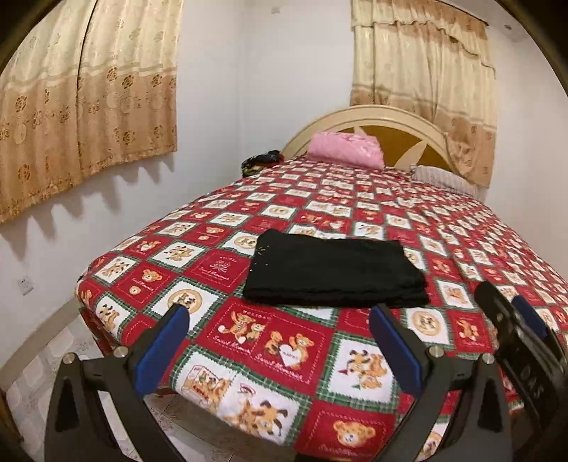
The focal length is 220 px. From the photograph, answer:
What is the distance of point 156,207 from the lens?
131.0 centimetres

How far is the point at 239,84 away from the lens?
174.3 cm

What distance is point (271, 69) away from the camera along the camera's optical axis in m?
1.613

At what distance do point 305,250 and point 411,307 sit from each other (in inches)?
8.01

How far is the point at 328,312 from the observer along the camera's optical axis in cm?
28.5

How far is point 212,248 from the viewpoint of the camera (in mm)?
412

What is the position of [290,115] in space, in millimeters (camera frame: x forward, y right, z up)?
(1768, 120, 1175)

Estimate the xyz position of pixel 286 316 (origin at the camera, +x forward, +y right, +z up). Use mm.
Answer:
(277, 11, -98)

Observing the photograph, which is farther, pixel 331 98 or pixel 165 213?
pixel 331 98

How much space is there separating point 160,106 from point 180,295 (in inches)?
50.37

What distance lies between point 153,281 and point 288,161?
1.332m

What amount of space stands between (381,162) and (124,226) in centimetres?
174.7

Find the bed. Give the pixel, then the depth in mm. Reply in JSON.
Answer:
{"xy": [291, 359], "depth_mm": 221}

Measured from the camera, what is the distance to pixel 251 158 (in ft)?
5.489

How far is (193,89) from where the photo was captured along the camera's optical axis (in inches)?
49.90

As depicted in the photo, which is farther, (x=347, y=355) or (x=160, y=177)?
(x=160, y=177)

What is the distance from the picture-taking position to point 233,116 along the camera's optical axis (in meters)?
1.842

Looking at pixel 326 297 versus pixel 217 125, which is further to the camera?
pixel 217 125
